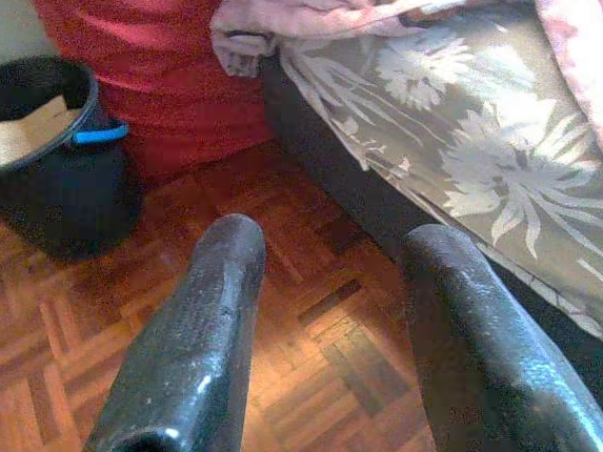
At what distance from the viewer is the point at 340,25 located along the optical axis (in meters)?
0.473

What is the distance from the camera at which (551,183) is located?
373mm

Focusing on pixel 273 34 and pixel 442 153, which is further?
pixel 273 34

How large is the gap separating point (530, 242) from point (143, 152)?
0.726m

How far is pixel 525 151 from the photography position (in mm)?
378

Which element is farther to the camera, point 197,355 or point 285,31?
point 285,31

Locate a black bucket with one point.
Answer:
[51, 175]

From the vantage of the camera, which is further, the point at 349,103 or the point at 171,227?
the point at 171,227

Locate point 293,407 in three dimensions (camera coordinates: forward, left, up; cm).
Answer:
(63.7, 1.3, -27.4)

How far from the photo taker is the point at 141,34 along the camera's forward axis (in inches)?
27.30

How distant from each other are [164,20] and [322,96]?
1.004ft

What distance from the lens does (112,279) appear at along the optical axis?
803 millimetres

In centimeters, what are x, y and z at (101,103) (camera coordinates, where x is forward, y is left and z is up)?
(71.5, 34.2, 20.9)

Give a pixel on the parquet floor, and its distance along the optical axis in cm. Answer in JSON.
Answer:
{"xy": [56, 337], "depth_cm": 74.4}

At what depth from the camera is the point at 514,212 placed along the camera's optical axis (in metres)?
0.432

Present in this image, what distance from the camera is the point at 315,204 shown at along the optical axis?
33.03 inches

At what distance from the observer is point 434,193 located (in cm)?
50.5

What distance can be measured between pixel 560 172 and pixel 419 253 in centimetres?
33.8

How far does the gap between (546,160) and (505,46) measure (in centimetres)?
12.3
